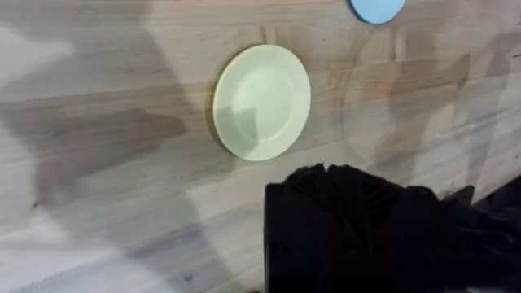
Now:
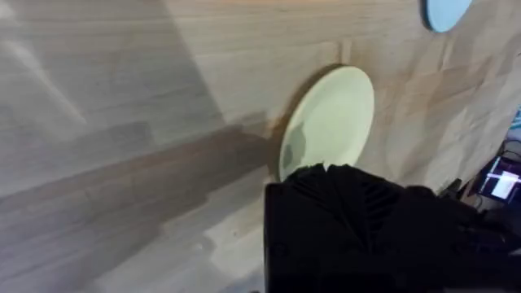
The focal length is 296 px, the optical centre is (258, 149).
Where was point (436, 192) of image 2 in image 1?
[439, 194]
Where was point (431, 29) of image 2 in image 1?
[365, 22]
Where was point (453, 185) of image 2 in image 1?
[462, 190]
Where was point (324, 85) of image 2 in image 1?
[247, 57]
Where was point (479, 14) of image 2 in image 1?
[432, 11]
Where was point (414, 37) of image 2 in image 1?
[347, 27]
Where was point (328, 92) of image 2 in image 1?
[255, 65]
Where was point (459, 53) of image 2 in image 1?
[417, 47]
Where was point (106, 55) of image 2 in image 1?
[65, 21]
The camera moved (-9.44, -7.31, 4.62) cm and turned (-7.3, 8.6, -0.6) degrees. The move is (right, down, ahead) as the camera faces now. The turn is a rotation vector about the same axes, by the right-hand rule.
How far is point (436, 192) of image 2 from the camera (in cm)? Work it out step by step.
In image 1: (439, 194)
Lens distortion: small
With the camera's turn undone = (439, 194) rotated by (7.3, -8.6, 0.6) degrees = (381, 155)
Disparity in x = 381 - 436 = -55 px
Pixels from centre = 381 - 258 = 123 px
Depth = (focal length * move right - pixels from centre * move ahead) / disparity = (296 * (-9.44) - 123 * 4.62) / (-55) = (-2794.24 - 568.26) / (-55) = -3362.5 / (-55) = 61.1 cm
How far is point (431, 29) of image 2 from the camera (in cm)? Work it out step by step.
In image 1: (365, 22)
Lens distortion: small
With the camera's turn undone = (365, 22) rotated by (7.3, -8.6, 0.6) degrees = (324, -18)
Disparity in x = 324 - 431 = -107 px
Pixels from centre = 324 - 258 = 66 px
Depth = (focal length * move right - pixels from centre * move ahead) / disparity = (296 * (-9.44) - 66 * 4.62) / (-107) = (-2794.24 - 304.92) / (-107) = -3099.16 / (-107) = 29.0 cm
